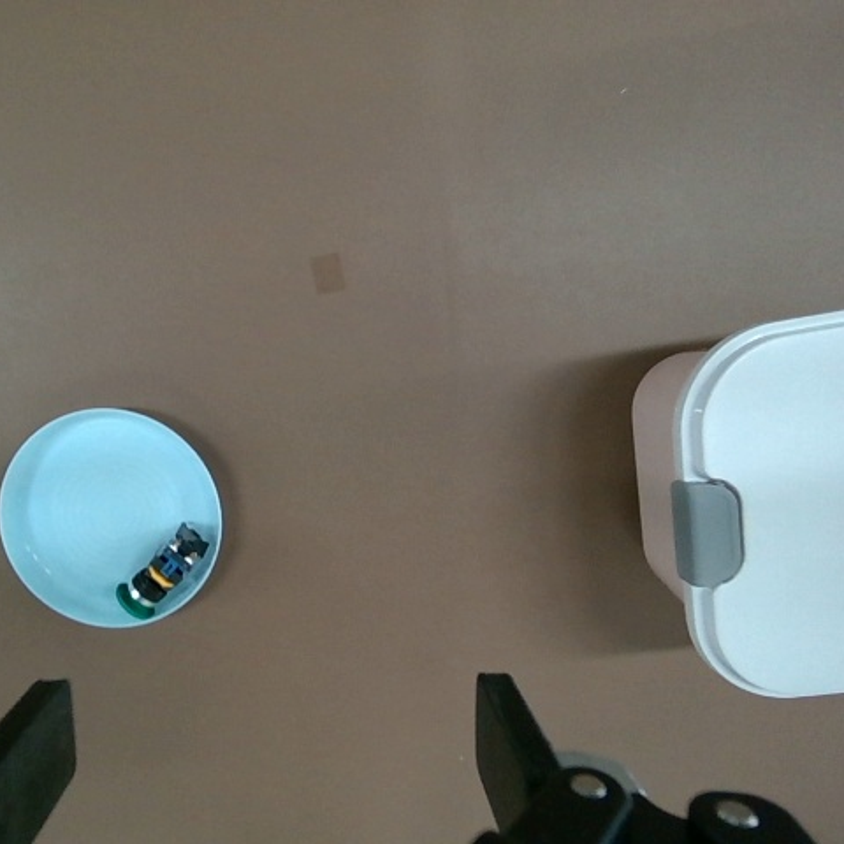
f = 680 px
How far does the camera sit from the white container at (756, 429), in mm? ~398mm
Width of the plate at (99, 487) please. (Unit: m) ~0.19m
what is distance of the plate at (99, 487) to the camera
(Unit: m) ~0.57m
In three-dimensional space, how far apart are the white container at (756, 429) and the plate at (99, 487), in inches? ~19in
